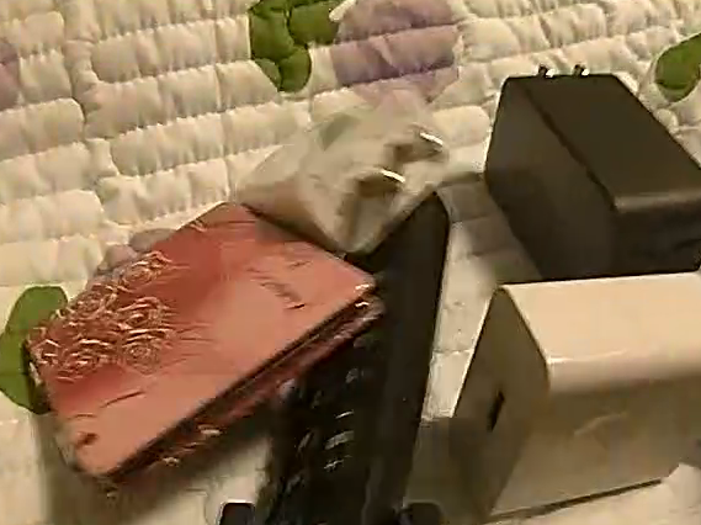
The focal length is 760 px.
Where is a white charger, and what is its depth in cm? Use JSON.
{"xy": [587, 390], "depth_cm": 13.4}
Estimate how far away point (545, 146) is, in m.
0.193
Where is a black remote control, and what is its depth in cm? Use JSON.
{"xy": [354, 403], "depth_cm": 14.9}
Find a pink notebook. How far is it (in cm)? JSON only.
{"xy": [194, 340], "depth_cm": 15.9}
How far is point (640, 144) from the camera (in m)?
0.186
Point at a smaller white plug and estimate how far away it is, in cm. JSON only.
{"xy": [340, 176], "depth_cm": 17.6}
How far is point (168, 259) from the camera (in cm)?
18.0
